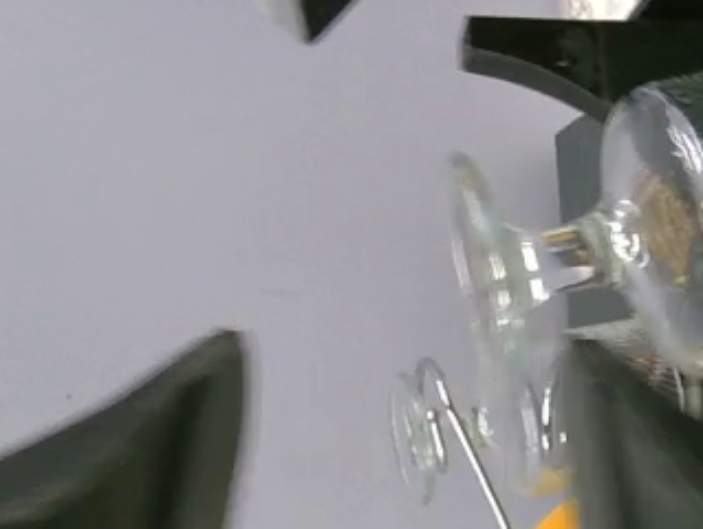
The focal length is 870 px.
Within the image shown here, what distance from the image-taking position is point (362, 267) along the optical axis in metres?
0.81

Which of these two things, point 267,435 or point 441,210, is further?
point 441,210

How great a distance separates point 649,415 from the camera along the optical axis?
102mm

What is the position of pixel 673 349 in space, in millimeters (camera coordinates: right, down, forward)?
(73, 19, 191)

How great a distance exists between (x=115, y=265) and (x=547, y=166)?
1.445 feet

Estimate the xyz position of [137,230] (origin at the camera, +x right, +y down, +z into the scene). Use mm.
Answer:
(-182, -30, 765)

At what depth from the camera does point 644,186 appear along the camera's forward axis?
18.6 centimetres

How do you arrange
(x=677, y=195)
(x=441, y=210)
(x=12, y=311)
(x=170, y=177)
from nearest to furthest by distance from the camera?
(x=677, y=195) < (x=12, y=311) < (x=170, y=177) < (x=441, y=210)

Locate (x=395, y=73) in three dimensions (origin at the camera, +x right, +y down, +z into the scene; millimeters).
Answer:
(46, -194, 877)

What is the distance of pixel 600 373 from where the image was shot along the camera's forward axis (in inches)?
4.98

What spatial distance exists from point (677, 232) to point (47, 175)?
66.6cm

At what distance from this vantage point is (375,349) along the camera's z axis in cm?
79.4

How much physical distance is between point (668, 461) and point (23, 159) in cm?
74.2

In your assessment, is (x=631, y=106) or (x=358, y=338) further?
(x=358, y=338)

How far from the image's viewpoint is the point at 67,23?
0.80m

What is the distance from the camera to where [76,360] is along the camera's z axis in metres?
0.72

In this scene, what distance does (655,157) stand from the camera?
0.596 feet

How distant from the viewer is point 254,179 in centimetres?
80.6

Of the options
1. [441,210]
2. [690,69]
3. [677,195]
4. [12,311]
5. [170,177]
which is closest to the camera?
[677,195]

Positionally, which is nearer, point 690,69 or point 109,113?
point 690,69

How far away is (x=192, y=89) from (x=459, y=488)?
1.441 feet

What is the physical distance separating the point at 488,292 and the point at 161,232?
614 millimetres

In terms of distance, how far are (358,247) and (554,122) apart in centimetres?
26.9
